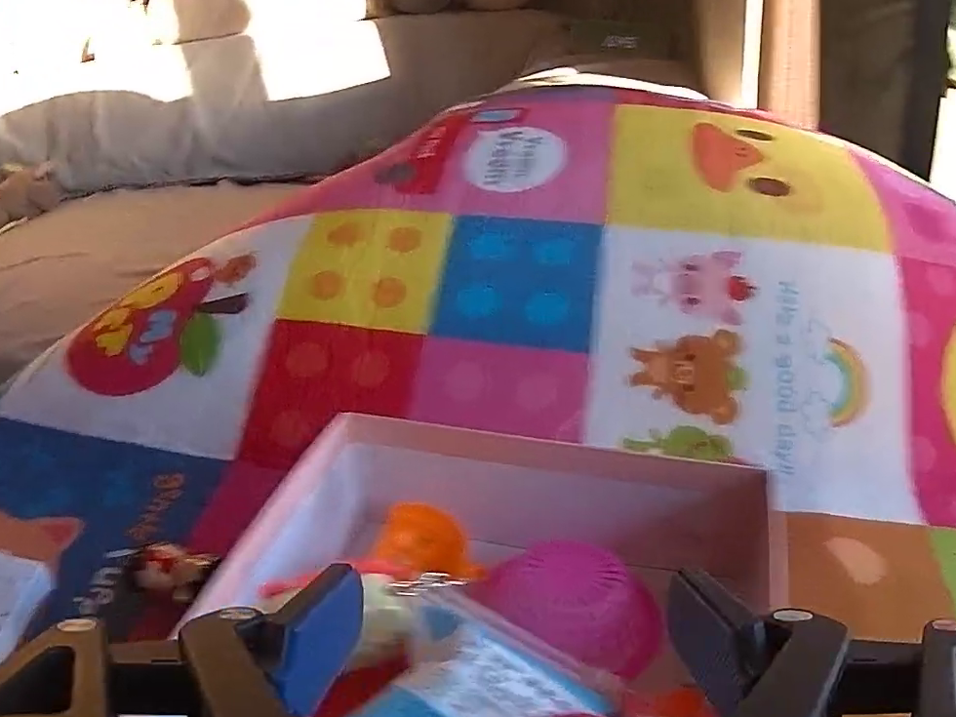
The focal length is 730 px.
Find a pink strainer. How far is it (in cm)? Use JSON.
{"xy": [576, 598], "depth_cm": 28.1}
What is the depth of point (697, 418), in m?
0.402
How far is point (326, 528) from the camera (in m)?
0.315
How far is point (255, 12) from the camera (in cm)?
106.8
